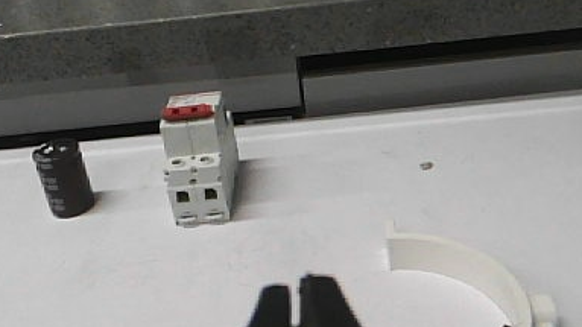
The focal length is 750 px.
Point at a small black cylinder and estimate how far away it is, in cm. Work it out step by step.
Pixel: (58, 160)
Endpoints: (51, 140), (77, 215)
Size in pixels = √((77 − 51)² + (215 − 140)²) = 79 px
Real size ≈ 5.3 cm
Depth = focal length × real size ÷ size in pixels = 750 × 5.3 ÷ 79 = 50.3 cm
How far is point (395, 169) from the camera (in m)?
0.512
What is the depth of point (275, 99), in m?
0.586
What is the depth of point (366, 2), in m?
0.541
